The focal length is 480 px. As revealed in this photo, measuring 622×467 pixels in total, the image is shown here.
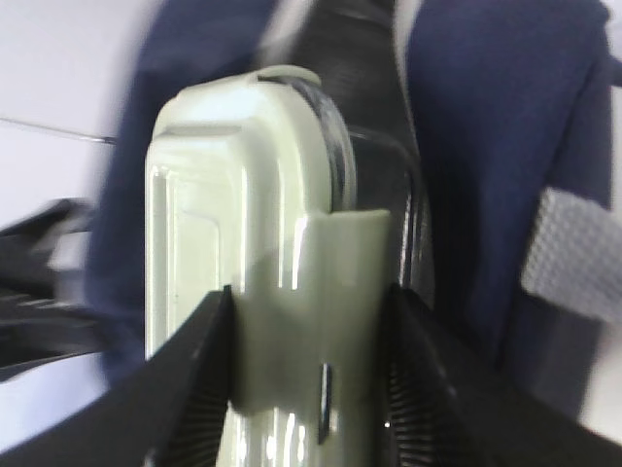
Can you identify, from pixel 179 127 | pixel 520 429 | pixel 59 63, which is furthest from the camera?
pixel 59 63

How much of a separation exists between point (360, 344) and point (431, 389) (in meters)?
0.025

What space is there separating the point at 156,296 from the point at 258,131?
0.070 m

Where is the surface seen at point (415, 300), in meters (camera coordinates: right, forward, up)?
(0.023, 0.107, -0.019)

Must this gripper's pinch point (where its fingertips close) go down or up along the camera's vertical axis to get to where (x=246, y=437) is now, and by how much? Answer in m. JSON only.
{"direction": "down", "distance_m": 0.026}

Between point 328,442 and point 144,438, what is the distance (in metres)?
0.052

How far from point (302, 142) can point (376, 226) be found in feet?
0.080

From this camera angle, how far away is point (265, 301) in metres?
0.106

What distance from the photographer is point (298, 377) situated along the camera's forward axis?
0.103 meters

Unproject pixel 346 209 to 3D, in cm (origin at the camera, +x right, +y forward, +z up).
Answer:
(0.7, 10.5, 0.1)

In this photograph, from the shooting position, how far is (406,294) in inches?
4.30

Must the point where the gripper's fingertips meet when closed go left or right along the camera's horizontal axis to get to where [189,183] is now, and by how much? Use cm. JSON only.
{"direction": "left", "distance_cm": 3.3}

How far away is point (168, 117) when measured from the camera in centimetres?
14.4

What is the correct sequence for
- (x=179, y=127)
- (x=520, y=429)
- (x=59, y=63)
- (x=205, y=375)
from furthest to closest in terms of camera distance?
1. (x=59, y=63)
2. (x=179, y=127)
3. (x=205, y=375)
4. (x=520, y=429)

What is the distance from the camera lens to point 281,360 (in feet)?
0.343

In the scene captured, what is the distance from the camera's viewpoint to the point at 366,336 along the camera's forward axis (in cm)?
10.3

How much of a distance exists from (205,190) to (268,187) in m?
0.027

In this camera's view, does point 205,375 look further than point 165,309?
No

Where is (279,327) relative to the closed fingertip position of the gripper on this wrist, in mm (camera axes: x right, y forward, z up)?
(-6, -17, 1)

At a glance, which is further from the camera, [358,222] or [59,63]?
[59,63]

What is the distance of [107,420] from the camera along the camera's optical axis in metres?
0.066

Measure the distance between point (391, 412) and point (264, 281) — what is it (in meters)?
0.041

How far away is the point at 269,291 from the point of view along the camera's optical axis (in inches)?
4.15

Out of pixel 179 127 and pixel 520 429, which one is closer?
pixel 520 429

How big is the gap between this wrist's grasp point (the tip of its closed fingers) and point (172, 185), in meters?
0.055

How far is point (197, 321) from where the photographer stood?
96 mm

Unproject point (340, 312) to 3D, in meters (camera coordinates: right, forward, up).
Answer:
(0.006, 0.100, -0.020)
